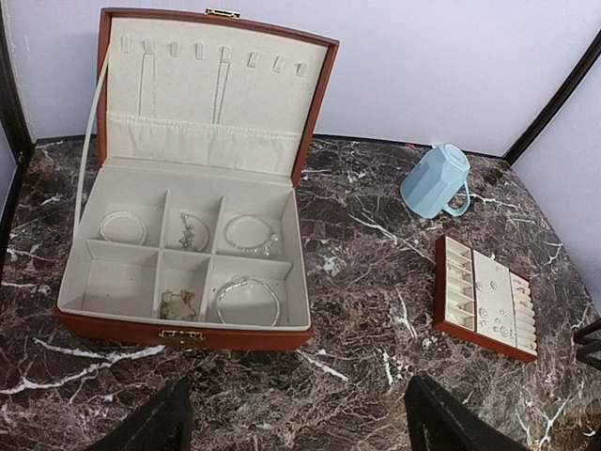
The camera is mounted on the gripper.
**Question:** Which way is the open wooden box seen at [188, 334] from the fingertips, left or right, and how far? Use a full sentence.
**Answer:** Laterally, the open wooden box seen at [188, 334] lies away from the gripper tips by 3.5 inches to the left.

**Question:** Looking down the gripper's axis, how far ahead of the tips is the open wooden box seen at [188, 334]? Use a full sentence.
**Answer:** The approach depth from the fingertips to the open wooden box seen at [188, 334] is about 5.0 inches.

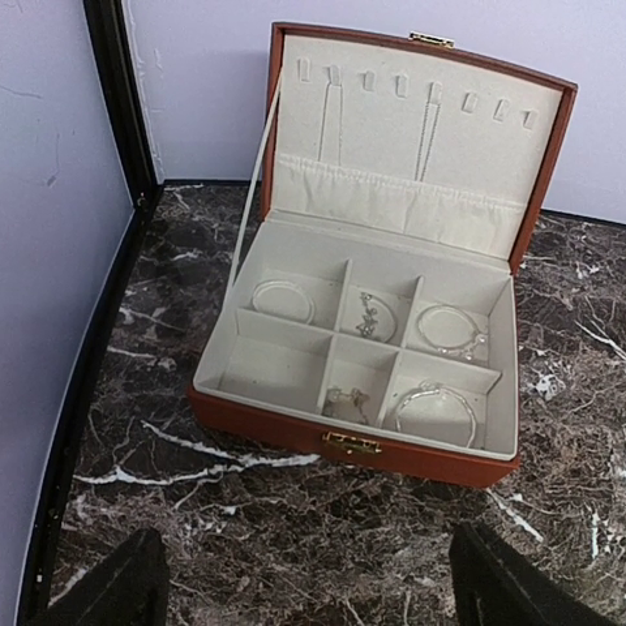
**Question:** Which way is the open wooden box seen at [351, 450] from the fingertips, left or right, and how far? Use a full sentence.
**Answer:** Laterally, the open wooden box seen at [351, 450] lies away from the gripper tips by 1.2 inches to the right.

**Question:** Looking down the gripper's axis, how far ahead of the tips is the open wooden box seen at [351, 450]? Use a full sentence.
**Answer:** The approach depth from the fingertips to the open wooden box seen at [351, 450] is about 6.6 inches.

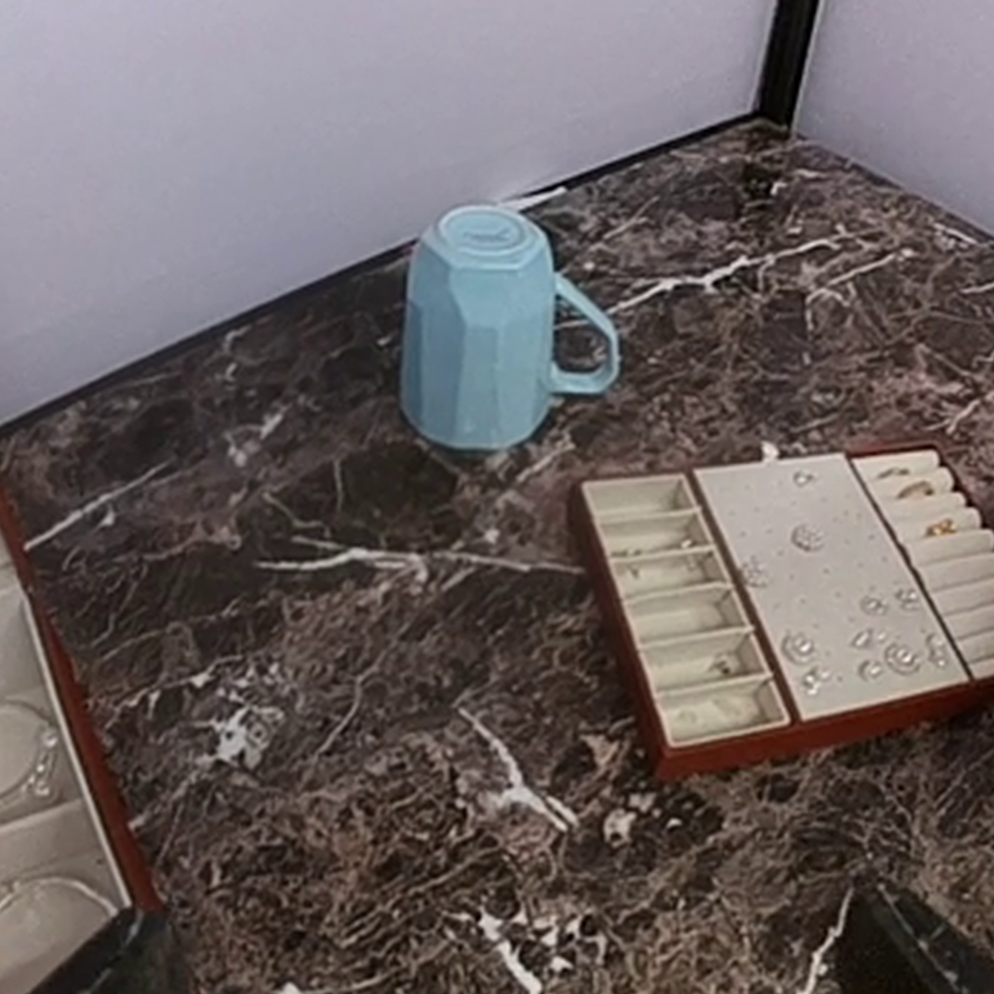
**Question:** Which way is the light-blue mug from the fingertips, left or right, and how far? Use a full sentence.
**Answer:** Laterally, the light-blue mug lies away from the gripper tips by 0.4 inches to the left.

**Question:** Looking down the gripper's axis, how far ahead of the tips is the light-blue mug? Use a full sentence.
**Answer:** The approach depth from the fingertips to the light-blue mug is about 15.3 inches.

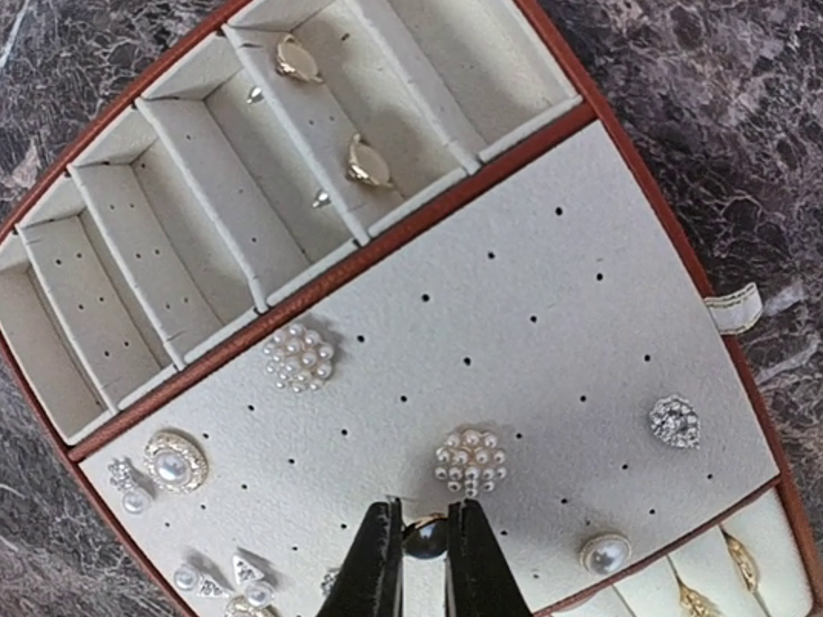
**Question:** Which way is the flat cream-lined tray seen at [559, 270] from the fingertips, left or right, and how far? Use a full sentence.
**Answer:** Laterally, the flat cream-lined tray lies away from the gripper tips by 1.0 inches to the right.

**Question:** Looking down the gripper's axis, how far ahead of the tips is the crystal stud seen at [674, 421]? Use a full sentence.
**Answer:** The approach depth from the fingertips to the crystal stud seen at [674, 421] is about 0.3 inches.

